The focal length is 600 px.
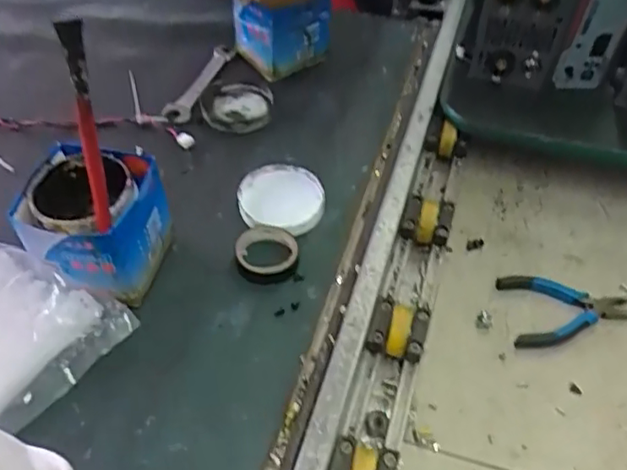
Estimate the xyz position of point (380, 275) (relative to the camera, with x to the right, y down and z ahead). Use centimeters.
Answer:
(6.6, 4.0, 58.8)

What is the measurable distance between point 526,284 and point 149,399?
0.406 m

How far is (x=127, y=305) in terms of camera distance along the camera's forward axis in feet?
1.720

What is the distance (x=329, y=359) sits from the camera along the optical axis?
508 millimetres

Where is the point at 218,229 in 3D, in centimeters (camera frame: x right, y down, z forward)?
(-9.6, -0.6, 60.8)

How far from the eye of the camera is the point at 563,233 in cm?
71.4

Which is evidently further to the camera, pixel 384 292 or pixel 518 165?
pixel 518 165

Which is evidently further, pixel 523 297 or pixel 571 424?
pixel 523 297

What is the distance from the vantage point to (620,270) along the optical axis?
0.672 m

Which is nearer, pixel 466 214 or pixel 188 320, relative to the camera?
pixel 188 320

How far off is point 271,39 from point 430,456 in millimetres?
521

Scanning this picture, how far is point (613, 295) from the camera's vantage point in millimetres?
651

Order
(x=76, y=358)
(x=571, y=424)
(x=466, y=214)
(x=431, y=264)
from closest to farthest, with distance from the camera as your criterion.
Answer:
(x=76, y=358)
(x=571, y=424)
(x=431, y=264)
(x=466, y=214)

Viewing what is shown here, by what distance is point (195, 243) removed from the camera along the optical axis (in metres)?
0.596

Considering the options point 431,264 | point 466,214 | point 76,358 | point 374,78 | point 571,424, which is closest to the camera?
point 76,358

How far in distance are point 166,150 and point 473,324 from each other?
37.0 cm

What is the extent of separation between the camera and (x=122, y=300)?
0.523 m

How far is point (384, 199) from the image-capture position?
0.633 metres

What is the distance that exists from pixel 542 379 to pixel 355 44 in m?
0.498

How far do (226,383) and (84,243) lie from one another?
0.159 meters

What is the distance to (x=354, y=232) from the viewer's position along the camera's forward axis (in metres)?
0.624

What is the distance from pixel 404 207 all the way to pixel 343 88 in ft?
0.749

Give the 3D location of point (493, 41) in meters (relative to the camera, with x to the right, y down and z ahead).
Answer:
(0.218, -0.235, 0.731)
